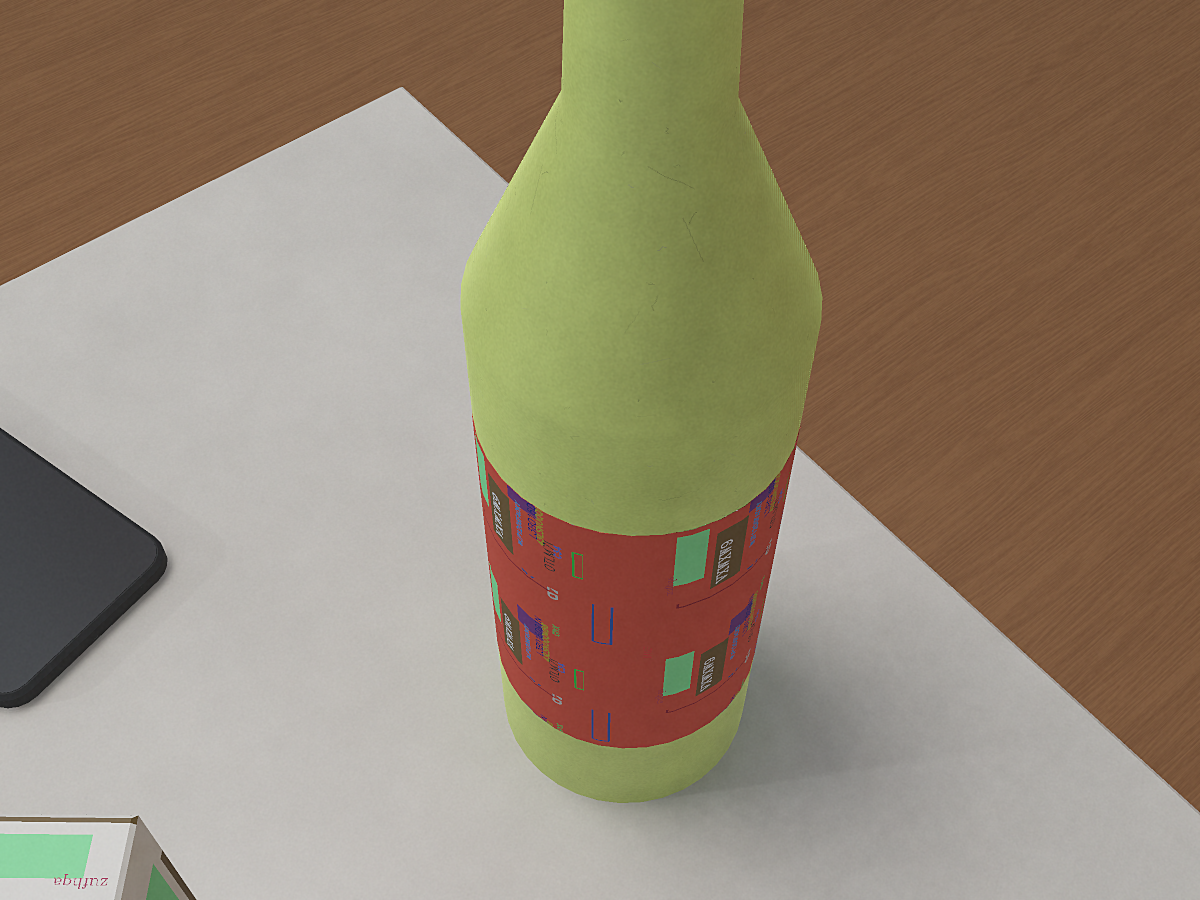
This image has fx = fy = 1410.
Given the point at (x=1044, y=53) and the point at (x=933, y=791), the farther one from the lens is the point at (x=1044, y=53).
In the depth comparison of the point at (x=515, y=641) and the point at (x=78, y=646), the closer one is the point at (x=515, y=641).
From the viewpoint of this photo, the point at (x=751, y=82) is 183.7 centimetres away.
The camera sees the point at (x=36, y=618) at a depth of 45.1 centimetres.
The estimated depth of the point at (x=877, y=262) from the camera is 165.1 centimetres.
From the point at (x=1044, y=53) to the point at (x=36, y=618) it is 172.0 centimetres.
